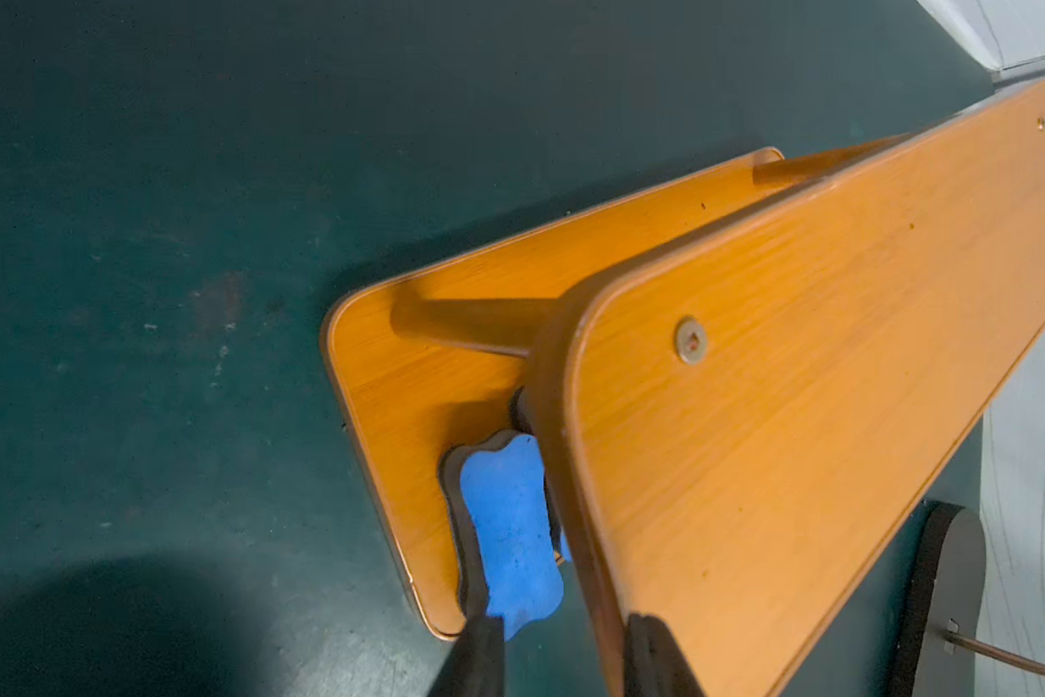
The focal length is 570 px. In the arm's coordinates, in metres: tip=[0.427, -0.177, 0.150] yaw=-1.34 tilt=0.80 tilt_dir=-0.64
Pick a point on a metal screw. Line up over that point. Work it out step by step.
Metal screw: pixel (691, 339)
Where the gripper would land: (331, 484)
Error right in the picture: about 0.022 m
Error up in the picture: about 0.048 m
Picture right, in the arm's axes = (cos(yaw), sin(yaw)) = (cos(-1.34), sin(-1.34)) = (0.229, -0.973)
Picture up, in the arm's axes = (-sin(yaw), cos(yaw)) = (0.973, 0.229)
Move = error right * picture right + error up * picture up = 0.022 * (0.229, -0.973) + 0.048 * (0.973, 0.229) = (0.052, -0.010) m
New position = tip + move = (0.427, -0.177) + (0.052, -0.010) = (0.479, -0.187) m
Distance to move = sqrt(0.052^2 + (-0.010)^2) = 0.053 m
Lined up already (within 0.02 m)? 0.053 >= 0.02, so no
